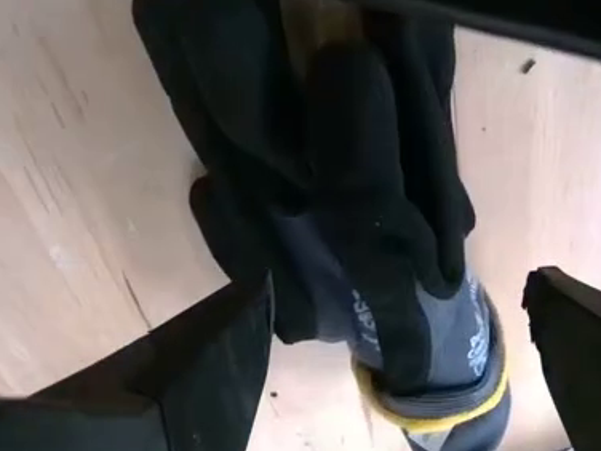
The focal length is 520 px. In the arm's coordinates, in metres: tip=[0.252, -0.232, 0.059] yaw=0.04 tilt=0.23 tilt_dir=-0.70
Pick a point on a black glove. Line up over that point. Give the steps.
Black glove: at (347, 215)
Where the gripper would land: (389, 245)
Error right in the picture ≈ -0.010 m
Error up in the picture ≈ 0.007 m
Picture right, in the arm's axes = (cos(yaw), sin(yaw)) = (cos(0.04), sin(0.04)) = (0.999, 0.040)
Picture up, in the arm's axes = (-sin(yaw), cos(yaw)) = (-0.040, 0.999)
Move = error right × picture right + error up × picture up = -0.010 × (0.999, 0.040) + 0.007 × (-0.040, 0.999) = (-0.010, 0.007) m
Goal = tip + move = (0.252, -0.232) + (-0.010, 0.007) = (0.242, -0.225) m
Distance to move = √((-0.010)² + 0.007²) = 0.012 m
Lined up to begin with (within 0.02 m)? 0.012 < 0.02, so yes
